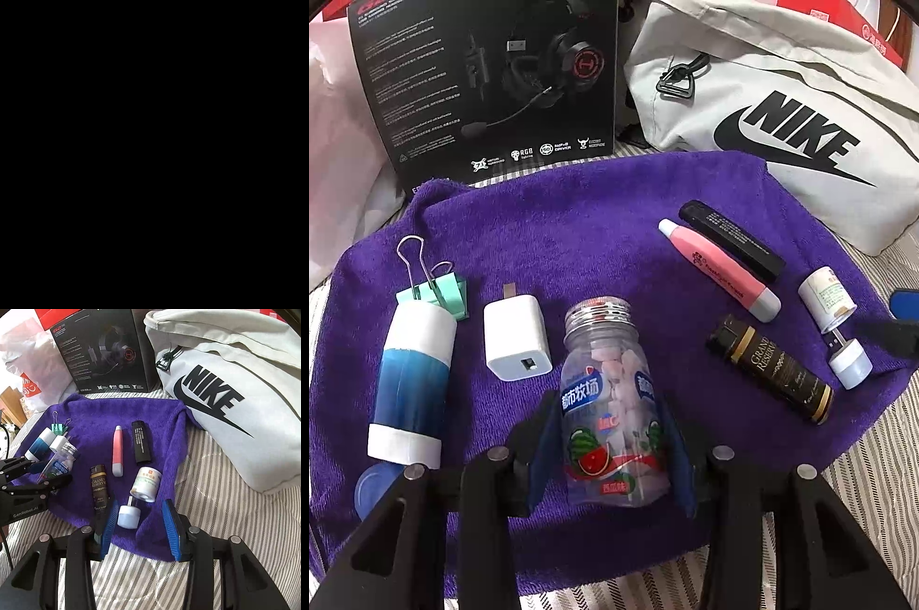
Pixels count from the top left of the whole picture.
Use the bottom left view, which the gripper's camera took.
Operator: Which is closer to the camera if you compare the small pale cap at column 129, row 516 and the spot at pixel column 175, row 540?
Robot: the spot at pixel column 175, row 540
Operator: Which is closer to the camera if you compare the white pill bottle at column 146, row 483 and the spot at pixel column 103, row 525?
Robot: the spot at pixel column 103, row 525
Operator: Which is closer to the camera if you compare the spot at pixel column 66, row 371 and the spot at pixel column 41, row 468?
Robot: the spot at pixel column 41, row 468
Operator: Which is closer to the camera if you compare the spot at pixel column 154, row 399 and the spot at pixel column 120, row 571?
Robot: the spot at pixel column 120, row 571
